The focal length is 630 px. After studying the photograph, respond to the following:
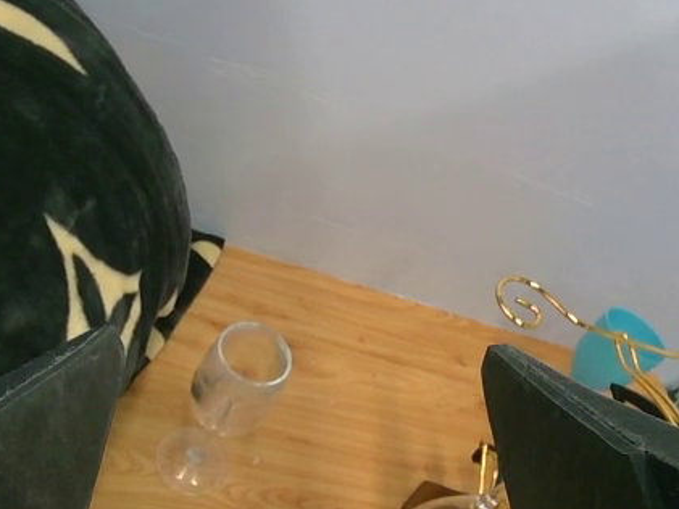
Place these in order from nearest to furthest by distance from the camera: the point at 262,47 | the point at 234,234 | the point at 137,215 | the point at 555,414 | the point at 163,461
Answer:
the point at 555,414 → the point at 137,215 → the point at 163,461 → the point at 262,47 → the point at 234,234

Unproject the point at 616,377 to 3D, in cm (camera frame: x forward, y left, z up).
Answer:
(75.7, -32.7, -14.6)

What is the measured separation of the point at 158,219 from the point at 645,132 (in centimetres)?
55.1

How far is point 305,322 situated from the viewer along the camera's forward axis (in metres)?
0.77

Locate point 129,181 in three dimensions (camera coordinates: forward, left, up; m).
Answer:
(0.440, 0.149, 0.052)

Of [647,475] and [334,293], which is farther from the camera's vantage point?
[334,293]

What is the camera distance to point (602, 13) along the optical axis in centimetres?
62.8

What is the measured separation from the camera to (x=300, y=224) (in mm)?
791

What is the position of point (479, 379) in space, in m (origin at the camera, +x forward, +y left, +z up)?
(0.842, -0.185, -0.166)

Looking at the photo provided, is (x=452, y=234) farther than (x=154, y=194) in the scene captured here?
Yes

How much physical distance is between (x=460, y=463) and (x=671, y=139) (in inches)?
17.24

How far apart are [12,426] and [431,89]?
0.63 meters

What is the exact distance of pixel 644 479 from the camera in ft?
0.27

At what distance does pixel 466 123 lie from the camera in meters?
0.70

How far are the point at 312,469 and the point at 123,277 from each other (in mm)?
312

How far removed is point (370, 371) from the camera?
0.76 m

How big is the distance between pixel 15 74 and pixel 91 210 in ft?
0.31

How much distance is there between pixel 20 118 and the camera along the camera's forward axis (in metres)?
0.37

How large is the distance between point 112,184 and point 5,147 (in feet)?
0.26

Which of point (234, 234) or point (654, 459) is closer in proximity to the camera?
point (654, 459)

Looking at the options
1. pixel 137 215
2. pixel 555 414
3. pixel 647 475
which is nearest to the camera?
pixel 647 475

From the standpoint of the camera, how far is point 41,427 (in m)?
0.10

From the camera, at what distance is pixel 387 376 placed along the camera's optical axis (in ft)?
2.52
